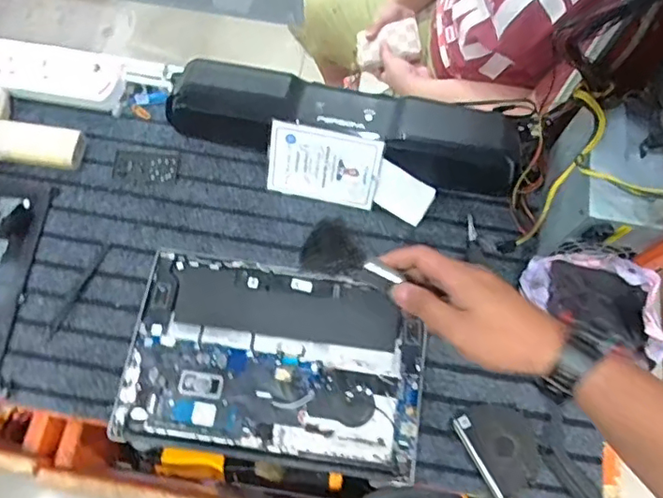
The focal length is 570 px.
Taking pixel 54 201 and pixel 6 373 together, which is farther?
pixel 54 201

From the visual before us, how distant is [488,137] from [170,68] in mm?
431

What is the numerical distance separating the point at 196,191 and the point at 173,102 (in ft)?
0.362

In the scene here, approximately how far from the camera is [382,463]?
1.940ft

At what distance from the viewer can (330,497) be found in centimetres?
73.5

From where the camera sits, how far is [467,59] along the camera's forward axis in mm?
900

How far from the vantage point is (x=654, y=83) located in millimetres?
493

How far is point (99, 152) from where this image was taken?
2.377 ft

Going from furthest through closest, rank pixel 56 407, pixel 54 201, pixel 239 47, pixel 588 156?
pixel 239 47
pixel 54 201
pixel 56 407
pixel 588 156

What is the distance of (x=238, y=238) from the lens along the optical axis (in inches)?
27.10

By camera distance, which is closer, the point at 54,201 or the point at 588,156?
the point at 588,156

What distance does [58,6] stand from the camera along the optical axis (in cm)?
75.5

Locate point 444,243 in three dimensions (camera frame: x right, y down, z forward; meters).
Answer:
(0.138, -0.006, 0.692)

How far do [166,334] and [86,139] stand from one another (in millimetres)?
284

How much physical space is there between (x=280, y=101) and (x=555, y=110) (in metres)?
0.321

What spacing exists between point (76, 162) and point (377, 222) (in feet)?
1.252

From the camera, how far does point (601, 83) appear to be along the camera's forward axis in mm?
593

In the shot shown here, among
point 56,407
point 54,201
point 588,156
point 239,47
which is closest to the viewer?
point 588,156

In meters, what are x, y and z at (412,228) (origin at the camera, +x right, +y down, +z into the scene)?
(0.099, -0.024, 0.689)

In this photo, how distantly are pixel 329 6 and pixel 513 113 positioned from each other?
604mm

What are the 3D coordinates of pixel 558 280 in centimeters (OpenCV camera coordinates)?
(26.5, 3.7, 66.2)

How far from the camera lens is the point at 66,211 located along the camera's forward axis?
699 millimetres
